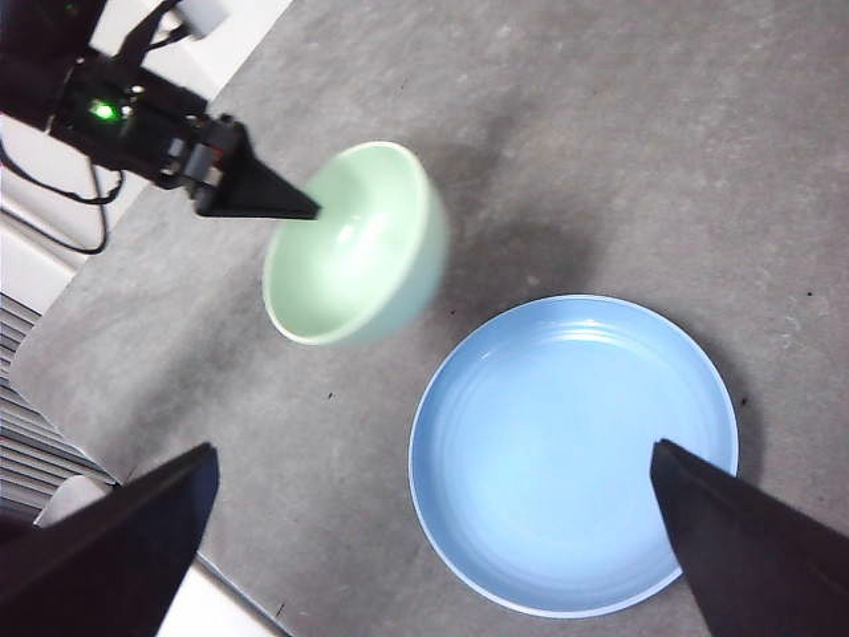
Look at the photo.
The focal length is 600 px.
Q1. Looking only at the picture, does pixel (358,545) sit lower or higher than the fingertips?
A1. lower

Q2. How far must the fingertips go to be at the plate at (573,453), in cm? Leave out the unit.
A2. 27.0

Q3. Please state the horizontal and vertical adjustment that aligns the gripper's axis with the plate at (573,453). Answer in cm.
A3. 8.6 right, 14.2 down

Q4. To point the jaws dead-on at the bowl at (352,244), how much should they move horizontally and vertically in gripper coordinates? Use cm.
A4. 6.0 left, 3.6 down

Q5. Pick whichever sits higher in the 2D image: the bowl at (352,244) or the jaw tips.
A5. the bowl at (352,244)

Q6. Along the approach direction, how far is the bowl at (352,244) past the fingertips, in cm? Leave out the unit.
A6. 31.8

